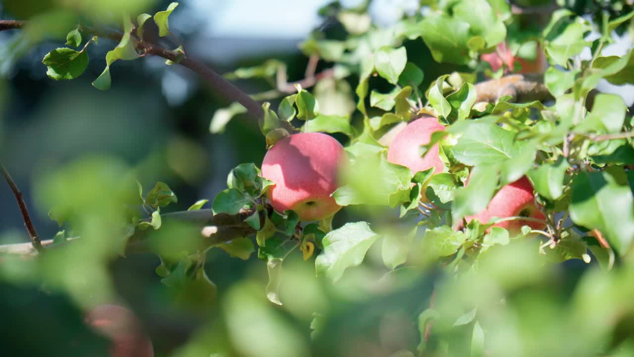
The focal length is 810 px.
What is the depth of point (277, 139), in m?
0.731
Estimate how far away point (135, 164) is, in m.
0.356
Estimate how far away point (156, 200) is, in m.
0.697
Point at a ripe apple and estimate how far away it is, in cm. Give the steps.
Location: (304, 174)
Edge pixels: (303, 220), (305, 133)
Size in the image = sqrt((305 - 303)^2 + (220 - 133)^2) = 87 px
True size: about 7.8 cm
Depth = focal length * true size / size in the image = 810 * 7.8 / 87 = 72.6 cm
